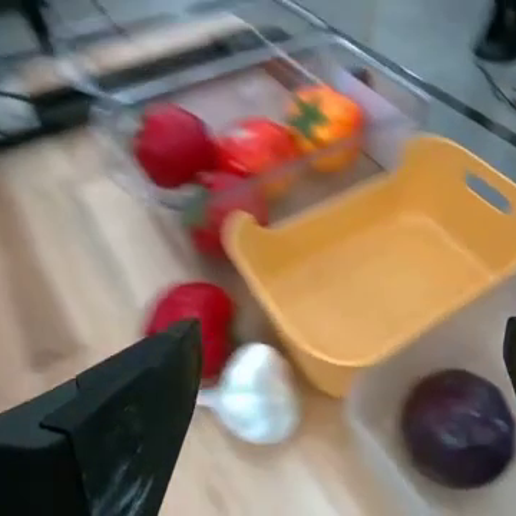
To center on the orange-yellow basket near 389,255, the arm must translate right.
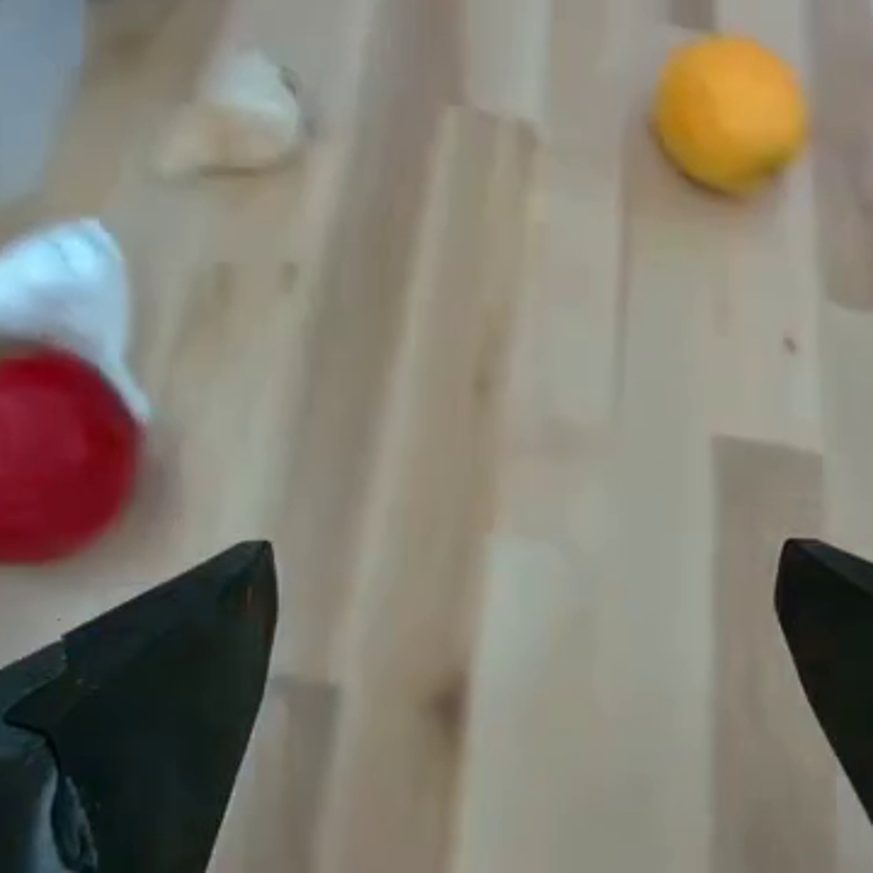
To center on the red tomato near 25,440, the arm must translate left.
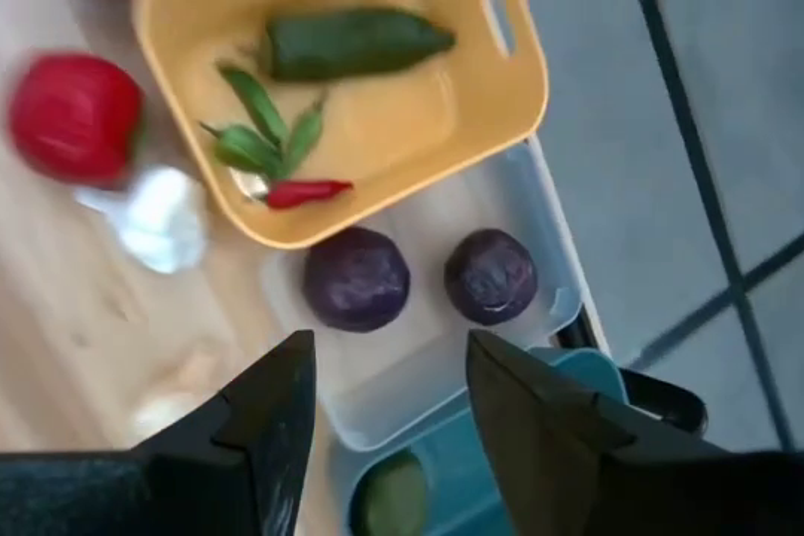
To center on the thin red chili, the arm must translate left.
